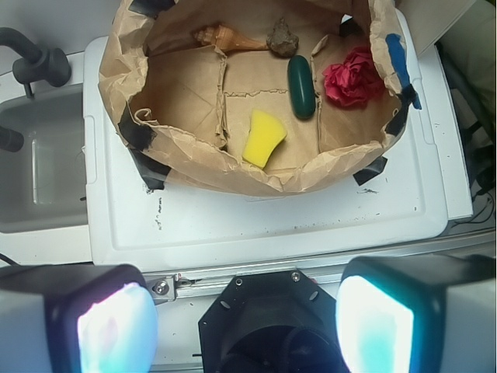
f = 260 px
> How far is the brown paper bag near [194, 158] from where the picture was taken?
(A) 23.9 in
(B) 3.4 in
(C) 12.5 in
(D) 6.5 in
D
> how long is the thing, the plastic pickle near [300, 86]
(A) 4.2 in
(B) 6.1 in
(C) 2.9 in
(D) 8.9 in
C
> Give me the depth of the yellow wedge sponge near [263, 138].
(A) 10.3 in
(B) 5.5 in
A
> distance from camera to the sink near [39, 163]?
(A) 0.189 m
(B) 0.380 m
B
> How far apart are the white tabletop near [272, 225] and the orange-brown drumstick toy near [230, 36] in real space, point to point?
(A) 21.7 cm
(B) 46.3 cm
A
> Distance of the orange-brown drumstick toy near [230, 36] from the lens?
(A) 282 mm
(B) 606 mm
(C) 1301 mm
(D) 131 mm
A
